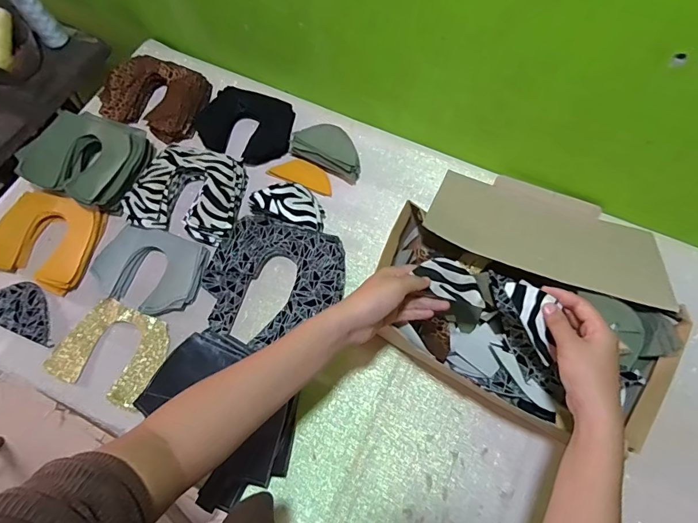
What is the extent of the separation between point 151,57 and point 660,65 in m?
0.759

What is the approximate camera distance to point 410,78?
610 mm

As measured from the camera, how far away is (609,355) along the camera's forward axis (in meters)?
0.386

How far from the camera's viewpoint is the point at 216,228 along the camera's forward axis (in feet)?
2.019

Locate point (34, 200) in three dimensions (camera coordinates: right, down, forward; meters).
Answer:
(-0.484, -0.094, 0.649)

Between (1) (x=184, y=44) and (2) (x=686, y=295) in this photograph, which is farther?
(1) (x=184, y=44)

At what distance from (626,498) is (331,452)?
373 mm

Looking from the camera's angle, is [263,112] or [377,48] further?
[263,112]

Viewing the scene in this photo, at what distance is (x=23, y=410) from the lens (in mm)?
1249

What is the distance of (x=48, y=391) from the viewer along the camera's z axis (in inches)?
22.69

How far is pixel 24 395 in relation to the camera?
126.2 centimetres

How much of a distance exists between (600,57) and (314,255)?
41.8 cm

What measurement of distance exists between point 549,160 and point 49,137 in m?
0.765

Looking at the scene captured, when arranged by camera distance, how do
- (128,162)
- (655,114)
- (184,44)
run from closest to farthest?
(655,114), (128,162), (184,44)

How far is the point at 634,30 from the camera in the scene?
0.430 meters

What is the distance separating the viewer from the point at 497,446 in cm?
53.9

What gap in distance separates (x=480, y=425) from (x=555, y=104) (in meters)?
0.425

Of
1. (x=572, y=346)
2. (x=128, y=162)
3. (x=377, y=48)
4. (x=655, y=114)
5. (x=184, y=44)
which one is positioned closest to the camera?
(x=572, y=346)

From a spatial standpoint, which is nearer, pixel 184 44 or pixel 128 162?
pixel 128 162

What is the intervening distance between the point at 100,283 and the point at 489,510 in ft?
1.978

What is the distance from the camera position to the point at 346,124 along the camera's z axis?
752mm

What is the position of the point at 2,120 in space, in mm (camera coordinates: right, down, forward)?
(-625, -254, 758)

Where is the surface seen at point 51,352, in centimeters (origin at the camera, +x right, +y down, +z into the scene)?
(-42.0, 12.8, 59.5)
